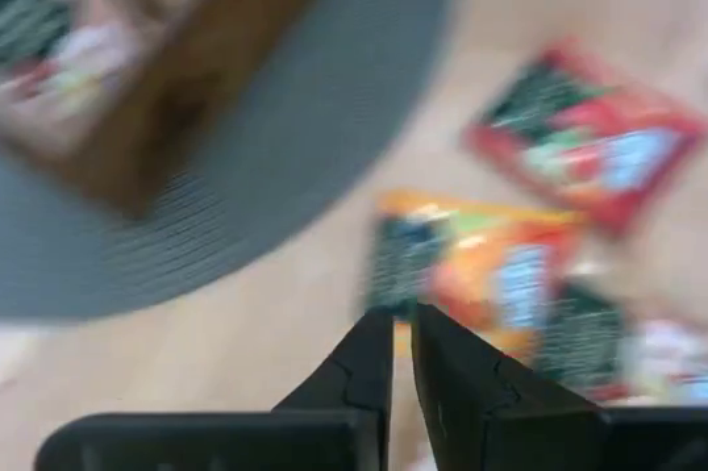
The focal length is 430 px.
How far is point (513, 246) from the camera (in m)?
0.17
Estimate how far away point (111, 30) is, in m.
0.17
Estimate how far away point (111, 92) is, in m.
0.15
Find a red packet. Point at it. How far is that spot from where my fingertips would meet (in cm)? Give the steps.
Where the fingertips would meet: pixel (397, 315), depth: about 11.0 cm
Red packet: pixel (583, 133), depth: about 17.4 cm
Forward = object depth - fingertip depth = 17.4 - 11.0 = 6.4 cm
Right of the fingertips: about 8.3 cm
Down from the fingertips: about -6.3 cm
Straight-line distance = sqrt(forward^2 + right^2 + down^2) = sqrt(6.4^2 + 8.3^2 + (-6.3)^2) = 12.2 cm
